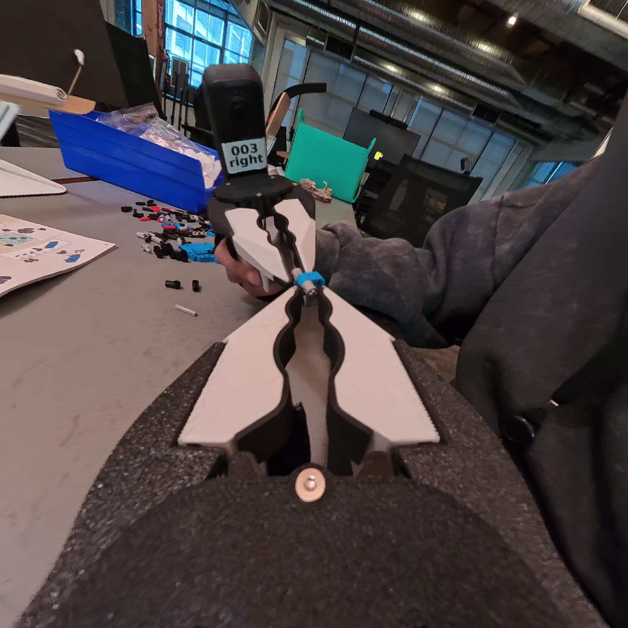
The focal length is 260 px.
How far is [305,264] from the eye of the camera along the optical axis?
175 millimetres

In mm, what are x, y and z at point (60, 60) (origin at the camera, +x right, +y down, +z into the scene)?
(-346, -346, 360)

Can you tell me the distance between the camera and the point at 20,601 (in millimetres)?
109

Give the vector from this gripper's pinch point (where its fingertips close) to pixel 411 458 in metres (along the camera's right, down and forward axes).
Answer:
(0.022, 0.047, -0.093)

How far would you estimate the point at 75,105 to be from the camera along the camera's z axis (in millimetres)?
383

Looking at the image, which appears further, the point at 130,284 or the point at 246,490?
the point at 130,284

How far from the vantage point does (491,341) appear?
335mm

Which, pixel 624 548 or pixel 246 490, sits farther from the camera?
pixel 624 548

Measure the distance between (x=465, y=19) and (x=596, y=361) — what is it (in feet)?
19.379

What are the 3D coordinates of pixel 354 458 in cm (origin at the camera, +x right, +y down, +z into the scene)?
(1.2, 4.1, 7.5)

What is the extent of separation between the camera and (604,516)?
0.721 ft

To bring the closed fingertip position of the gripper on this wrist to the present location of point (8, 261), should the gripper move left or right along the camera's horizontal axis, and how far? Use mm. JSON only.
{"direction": "left", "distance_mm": 289}

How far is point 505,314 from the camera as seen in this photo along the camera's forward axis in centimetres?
33.2

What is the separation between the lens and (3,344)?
0.194 metres

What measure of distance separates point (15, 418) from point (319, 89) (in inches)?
72.63

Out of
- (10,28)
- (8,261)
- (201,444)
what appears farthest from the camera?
(10,28)

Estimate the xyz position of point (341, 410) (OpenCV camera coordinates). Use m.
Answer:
(0.008, 0.026, 0.071)

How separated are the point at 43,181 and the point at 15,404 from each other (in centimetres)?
45.4

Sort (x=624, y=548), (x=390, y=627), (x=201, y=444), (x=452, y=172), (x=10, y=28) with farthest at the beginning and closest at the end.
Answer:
(x=452, y=172) > (x=10, y=28) > (x=624, y=548) > (x=201, y=444) > (x=390, y=627)

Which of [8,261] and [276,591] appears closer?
[276,591]

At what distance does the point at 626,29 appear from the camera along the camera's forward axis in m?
2.311

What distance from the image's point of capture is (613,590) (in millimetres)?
203

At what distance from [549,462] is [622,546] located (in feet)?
0.224

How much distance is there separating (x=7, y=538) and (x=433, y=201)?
1.598 metres

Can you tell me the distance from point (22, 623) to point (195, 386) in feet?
0.151

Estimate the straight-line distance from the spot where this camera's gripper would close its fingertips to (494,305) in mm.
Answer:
312

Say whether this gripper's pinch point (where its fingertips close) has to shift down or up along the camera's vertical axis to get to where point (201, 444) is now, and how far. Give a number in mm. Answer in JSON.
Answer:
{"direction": "down", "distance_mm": 46}
